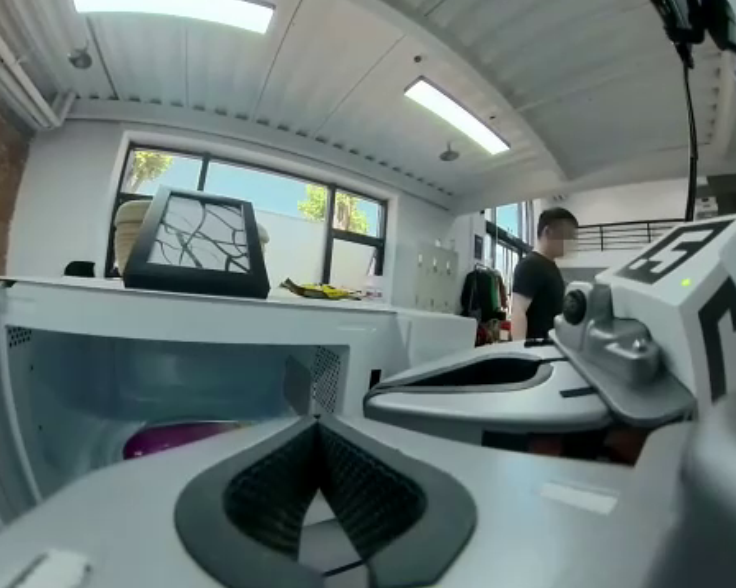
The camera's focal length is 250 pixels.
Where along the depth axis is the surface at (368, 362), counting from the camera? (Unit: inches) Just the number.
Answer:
9
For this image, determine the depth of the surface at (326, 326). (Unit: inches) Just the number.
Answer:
8
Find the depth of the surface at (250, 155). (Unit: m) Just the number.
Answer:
2.31
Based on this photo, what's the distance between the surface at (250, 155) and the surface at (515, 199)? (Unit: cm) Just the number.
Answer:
335
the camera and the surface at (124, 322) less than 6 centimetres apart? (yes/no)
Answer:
no
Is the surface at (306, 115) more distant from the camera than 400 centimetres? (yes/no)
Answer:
no
